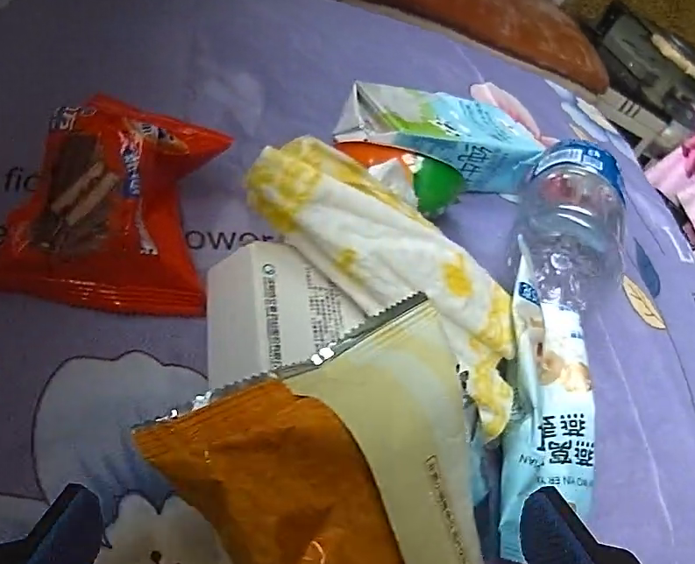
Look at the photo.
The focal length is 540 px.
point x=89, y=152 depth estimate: 181 mm
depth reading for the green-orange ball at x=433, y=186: 251 mm
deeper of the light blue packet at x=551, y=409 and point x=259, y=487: the light blue packet at x=551, y=409
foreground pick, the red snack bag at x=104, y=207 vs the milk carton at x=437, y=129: the red snack bag
